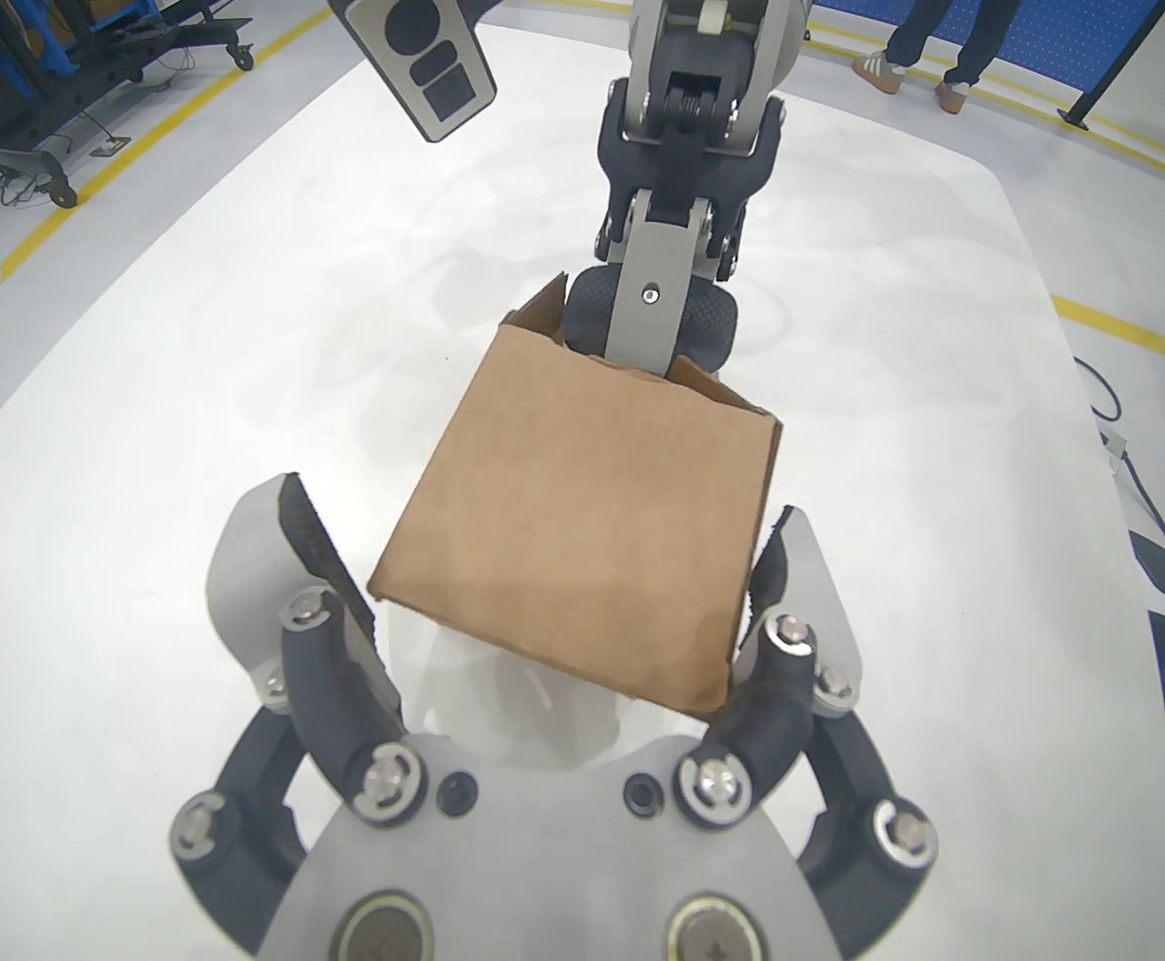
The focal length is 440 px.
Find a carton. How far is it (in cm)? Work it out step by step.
Pixel: (582, 518)
Opposite edges: (446, 429), (753, 552)
Apparent span = sqrt((753 - 446)**2 + (552 - 429)**2) = 331 px
True span ~ 8.0 cm
Depth = focal length * true span / apparent span = 440 * 8.0 / 331 = 10.6 cm
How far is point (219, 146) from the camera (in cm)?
136.8
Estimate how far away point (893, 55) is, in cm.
164.8
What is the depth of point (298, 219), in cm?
26.3
